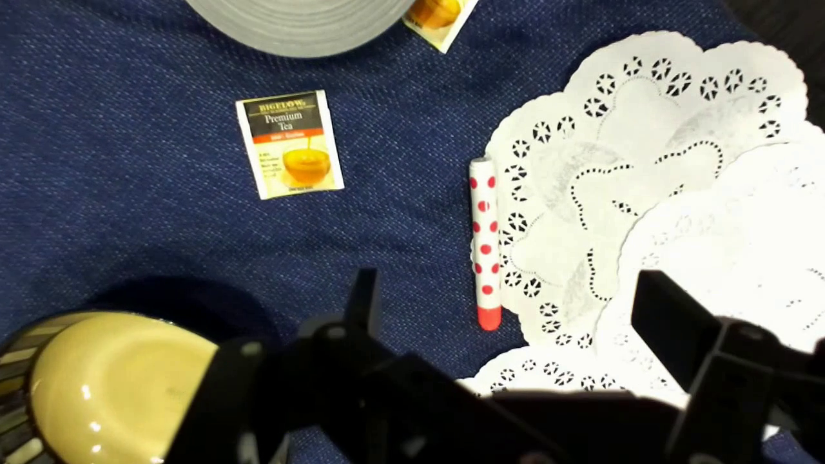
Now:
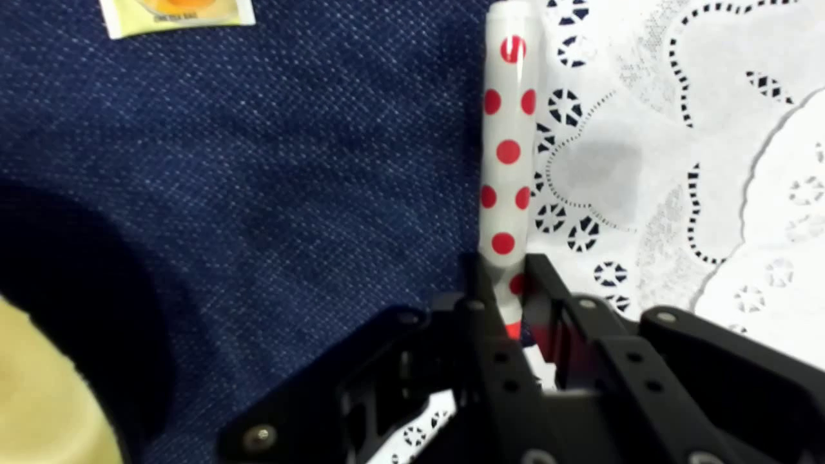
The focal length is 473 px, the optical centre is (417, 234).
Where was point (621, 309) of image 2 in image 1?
[556, 328]
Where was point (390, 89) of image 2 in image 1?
[420, 217]
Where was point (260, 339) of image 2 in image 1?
hidden
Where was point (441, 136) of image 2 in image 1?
[449, 240]
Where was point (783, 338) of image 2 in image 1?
hidden
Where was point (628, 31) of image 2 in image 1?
[548, 184]
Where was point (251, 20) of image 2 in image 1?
[342, 186]
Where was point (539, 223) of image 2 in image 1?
[506, 281]
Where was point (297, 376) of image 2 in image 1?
on the gripper
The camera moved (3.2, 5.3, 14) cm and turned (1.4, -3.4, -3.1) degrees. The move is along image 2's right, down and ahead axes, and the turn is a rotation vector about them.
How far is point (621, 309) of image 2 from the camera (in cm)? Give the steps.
In image 1: (556, 328)
Lens distortion: small
With the camera's turn undone = (556, 328) rotated by (-1.4, 3.4, 3.1) degrees = (582, 350)
Parallax in y = 350 - 309 = 41 px
Pixels from centre = 350 - 234 = 116 px
Depth = (focal length · move down - pixels from centre · move ahead) / parallax = (473 · 5.3 - 116 · 14) / 41 = (2506.9 - 1624) / 41 = 882.9 / 41 = 21.5 cm
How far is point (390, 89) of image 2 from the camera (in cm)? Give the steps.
In image 1: (420, 217)
Lens distortion: small
With the camera's turn undone = (420, 217) rotated by (-1.4, 3.4, 3.1) degrees = (449, 229)
Parallax in y = 229 - 89 = 140 px
Pixels from centre = 229 - 234 = -5 px
Depth = (focal length · move down - pixels from centre · move ahead) / parallax = (473 · 5.3 - (-5) · 14) / 140 = (2506.9 - (-70)) / 140 = 2576.9 / 140 = 18.4 cm
